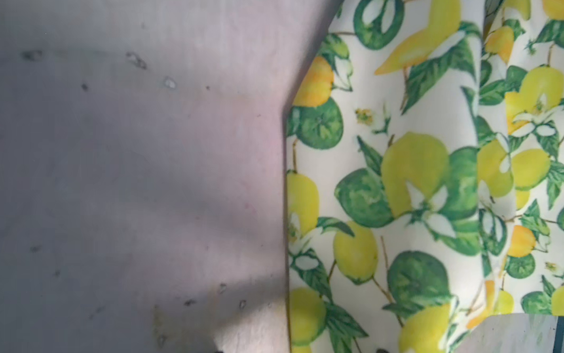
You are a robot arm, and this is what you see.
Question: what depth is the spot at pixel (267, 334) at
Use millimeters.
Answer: About 103 millimeters.

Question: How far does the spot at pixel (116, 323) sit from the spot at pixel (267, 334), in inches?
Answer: 2.1 inches or so.

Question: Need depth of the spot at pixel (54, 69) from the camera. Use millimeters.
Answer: I'd estimate 70 millimeters.

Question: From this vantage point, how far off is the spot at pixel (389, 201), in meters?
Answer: Approximately 0.086 meters.

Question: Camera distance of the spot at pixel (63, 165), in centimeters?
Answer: I'd estimate 7.1 centimeters.

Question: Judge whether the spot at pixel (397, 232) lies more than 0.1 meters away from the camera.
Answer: no

